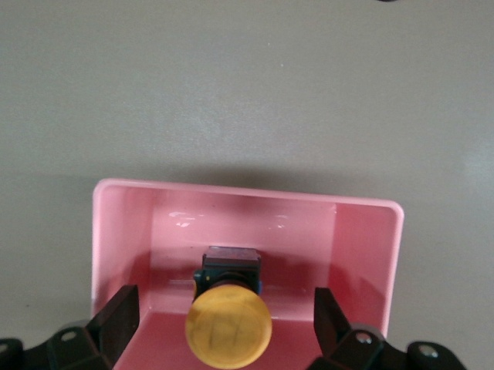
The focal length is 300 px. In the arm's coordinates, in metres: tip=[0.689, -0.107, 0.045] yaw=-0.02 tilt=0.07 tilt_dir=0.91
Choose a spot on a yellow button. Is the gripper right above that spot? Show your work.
Yellow button: at (228, 327)
Going straight down, the gripper lands at: (229, 294)
Offset right in the image ~ 0.000 m
Offset up in the image ~ 0.000 m
Image right, in the arm's axes = (cos(yaw), sin(yaw)) = (cos(-0.02), sin(-0.02)) = (1.000, -0.020)
Image up, in the arm's axes = (-sin(yaw), cos(yaw)) = (0.020, 1.000)
Move = offset right * image right + offset up * image up = 0.000 * (1.000, -0.020) + 0.000 * (0.020, 1.000) = (0.000, 0.000) m
Goal = tip + move = (0.689, -0.107) + (0.000, 0.000) = (0.689, -0.107) m
Length of the move = sqrt(0.000**2 + 0.000**2) = 0.000 m
Lined up (within 0.02 m)? 0.000 < 0.02, so yes
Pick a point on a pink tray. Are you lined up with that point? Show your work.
Pink tray: at (155, 229)
Going straight down, the gripper lands at: (229, 294)
Offset right in the image ~ -0.051 m
Offset up in the image ~ 0.028 m
Image right, in the arm's axes = (cos(yaw), sin(yaw)) = (cos(-0.02), sin(-0.02)) = (1.000, -0.020)
Image up, in the arm's axes = (-sin(yaw), cos(yaw)) = (0.020, 1.000)
Move = offset right * image right + offset up * image up = -0.051 * (1.000, -0.020) + 0.028 * (0.020, 1.000) = (-0.050, 0.029) m
Goal = tip + move = (0.689, -0.107) + (-0.050, 0.029) = (0.639, -0.078) m
Length of the move = sqrt((-0.050)**2 + 0.029**2) = 0.058 m
Lined up (within 0.02 m)? 0.058 >= 0.02, so no
